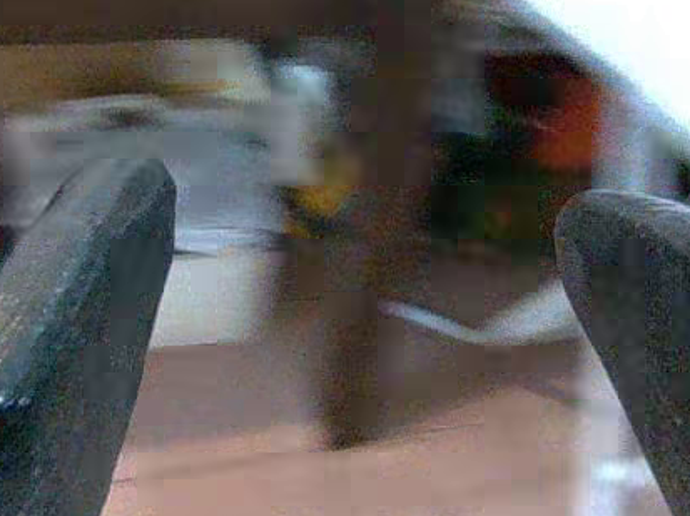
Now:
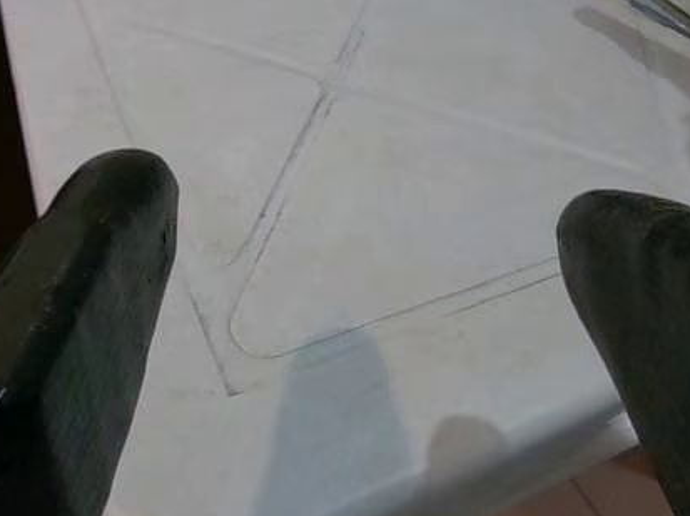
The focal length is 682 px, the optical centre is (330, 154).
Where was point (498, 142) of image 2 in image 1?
out of view
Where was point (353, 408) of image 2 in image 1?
out of view
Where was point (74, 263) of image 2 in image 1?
on the gripper
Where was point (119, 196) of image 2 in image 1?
on the gripper
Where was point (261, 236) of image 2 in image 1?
out of view
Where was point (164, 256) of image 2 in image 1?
on the gripper
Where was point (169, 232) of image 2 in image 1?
on the gripper
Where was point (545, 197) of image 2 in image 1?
out of view
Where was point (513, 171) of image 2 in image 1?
out of view
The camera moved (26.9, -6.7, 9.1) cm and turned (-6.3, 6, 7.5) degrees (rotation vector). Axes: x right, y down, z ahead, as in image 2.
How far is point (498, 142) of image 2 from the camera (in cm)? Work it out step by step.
Match in image 1: out of view, so can't triangulate
Depth ~ 20.9 cm
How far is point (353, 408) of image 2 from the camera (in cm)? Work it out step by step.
Match in image 1: out of view, so can't triangulate
Depth ~ 13.7 cm
